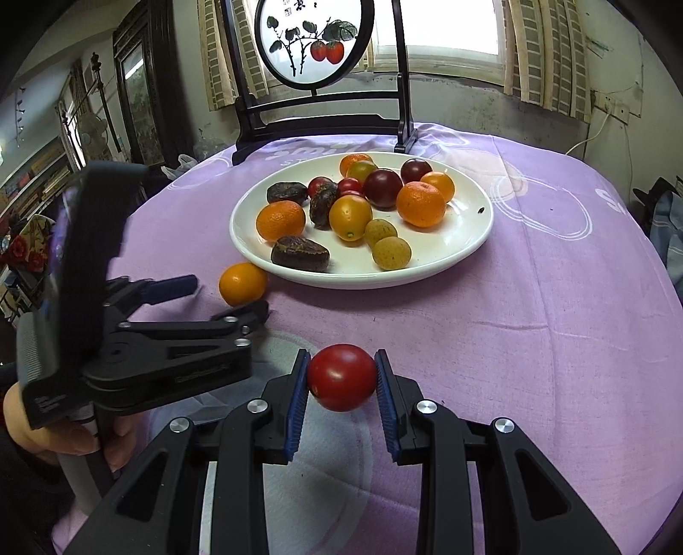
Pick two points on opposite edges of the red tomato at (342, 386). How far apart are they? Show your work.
Physical size ≈ 2.9 cm
Edges: (342, 343), (342, 412)
Size in pixels = 412 - 343 = 69 px
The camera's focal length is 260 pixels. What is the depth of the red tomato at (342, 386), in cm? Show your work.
Depth = focal length × physical size / size in pixels = 260 × 2.9 / 69 = 10.9 cm
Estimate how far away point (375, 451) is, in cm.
12.1
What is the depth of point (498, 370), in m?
0.140
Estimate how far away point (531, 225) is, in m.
0.225
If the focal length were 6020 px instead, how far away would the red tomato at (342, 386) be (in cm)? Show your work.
Depth = focal length × physical size / size in pixels = 6020 × 2.9 / 69 = 253.0 cm
